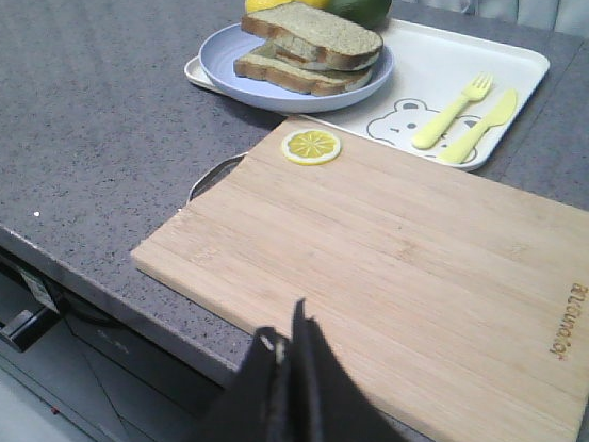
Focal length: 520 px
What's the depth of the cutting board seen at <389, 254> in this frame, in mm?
That's 410 mm.
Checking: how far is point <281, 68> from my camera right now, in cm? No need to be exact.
The camera is 59 cm from point <281, 68>.
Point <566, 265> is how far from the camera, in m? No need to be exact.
About 0.40 m.
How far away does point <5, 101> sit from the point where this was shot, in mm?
Maybe 625 mm.
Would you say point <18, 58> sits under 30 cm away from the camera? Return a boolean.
False
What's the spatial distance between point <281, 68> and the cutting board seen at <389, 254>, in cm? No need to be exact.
It's about 28 cm.
